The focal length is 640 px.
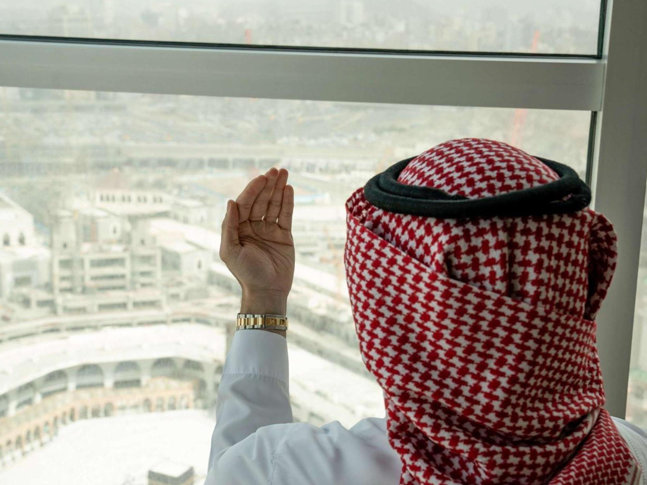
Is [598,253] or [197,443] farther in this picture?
[197,443]

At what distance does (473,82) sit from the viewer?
3.48ft

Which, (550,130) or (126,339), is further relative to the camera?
(126,339)

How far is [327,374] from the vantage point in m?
1.30

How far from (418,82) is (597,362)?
1.78ft

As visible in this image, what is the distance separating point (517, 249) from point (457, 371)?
14 centimetres

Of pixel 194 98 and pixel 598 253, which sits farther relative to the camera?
pixel 194 98

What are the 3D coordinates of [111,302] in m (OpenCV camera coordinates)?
(-0.43, 0.12, 1.31)

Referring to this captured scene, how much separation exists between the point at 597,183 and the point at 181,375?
0.88 metres

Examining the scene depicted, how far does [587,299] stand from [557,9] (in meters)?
0.60

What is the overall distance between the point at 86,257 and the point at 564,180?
0.98m

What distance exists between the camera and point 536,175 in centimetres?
66

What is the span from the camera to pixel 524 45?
3.62 feet

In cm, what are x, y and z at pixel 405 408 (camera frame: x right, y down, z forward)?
(9, 17, 67)

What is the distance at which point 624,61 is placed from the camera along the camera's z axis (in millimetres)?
1016

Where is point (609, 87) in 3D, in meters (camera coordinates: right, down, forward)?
(0.46, -0.25, 1.03)

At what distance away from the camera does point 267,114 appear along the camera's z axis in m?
1.19

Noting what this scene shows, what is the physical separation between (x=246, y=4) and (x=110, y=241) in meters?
0.53

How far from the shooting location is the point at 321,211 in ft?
4.06

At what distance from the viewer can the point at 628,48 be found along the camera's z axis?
3.32 feet

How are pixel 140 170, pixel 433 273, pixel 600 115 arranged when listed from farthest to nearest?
pixel 140 170, pixel 600 115, pixel 433 273

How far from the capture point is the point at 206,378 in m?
1.33

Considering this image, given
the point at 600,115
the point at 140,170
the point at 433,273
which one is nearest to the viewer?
the point at 433,273
